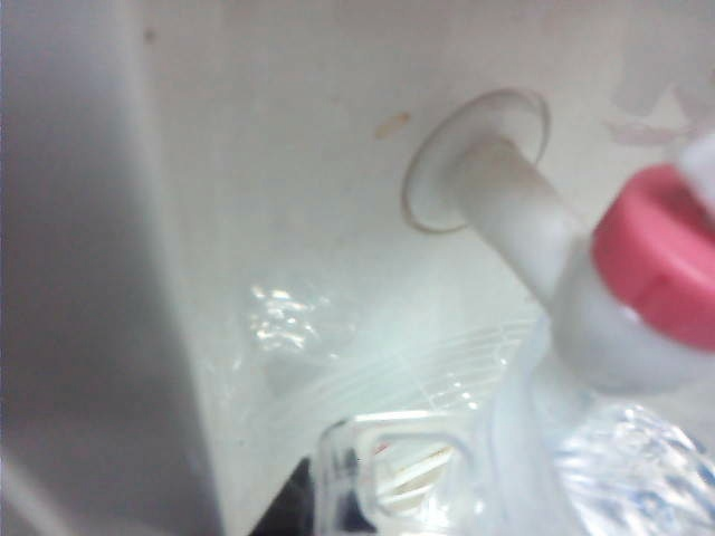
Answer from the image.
please estimate depth for pixel (x=286, y=499)
Use a full sentence. -> The image puts pixel (x=286, y=499) at a depth of 8.4 cm.
